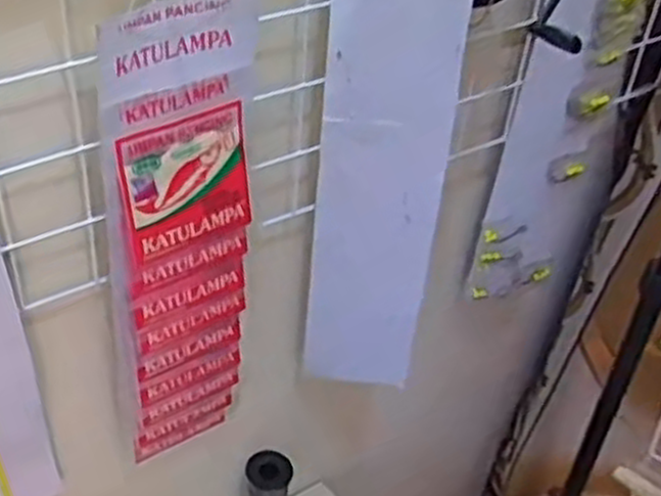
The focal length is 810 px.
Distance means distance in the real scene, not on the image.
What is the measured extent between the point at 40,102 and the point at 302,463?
61.0 centimetres

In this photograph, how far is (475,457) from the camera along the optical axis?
1.095 metres

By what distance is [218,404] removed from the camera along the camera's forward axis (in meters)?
0.737

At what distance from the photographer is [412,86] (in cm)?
60.8

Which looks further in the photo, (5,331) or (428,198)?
(428,198)

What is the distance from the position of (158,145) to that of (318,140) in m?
0.148

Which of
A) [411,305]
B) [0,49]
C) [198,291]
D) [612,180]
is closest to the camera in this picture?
[0,49]

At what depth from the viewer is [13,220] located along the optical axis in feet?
1.702

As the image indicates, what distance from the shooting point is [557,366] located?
41.38 inches

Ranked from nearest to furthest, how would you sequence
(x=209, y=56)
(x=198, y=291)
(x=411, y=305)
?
(x=209, y=56), (x=198, y=291), (x=411, y=305)

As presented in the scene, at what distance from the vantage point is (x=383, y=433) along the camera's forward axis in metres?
1.038

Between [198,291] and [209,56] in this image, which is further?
[198,291]

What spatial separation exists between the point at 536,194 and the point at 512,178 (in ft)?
0.110

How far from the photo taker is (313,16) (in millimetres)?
578

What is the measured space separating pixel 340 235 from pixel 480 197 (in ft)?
0.694

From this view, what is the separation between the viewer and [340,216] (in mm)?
679

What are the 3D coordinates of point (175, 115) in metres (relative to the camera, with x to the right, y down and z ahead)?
(-0.105, -0.090, 0.534)

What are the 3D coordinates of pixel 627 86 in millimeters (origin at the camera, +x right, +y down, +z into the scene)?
(290, -161, 863)

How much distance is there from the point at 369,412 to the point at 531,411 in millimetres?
220

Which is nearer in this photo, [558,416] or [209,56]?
[209,56]

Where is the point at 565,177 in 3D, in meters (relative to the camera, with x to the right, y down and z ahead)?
(0.226, -0.069, 0.841)

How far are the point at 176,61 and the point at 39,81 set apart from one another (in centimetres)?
9.0

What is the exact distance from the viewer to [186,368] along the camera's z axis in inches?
26.47
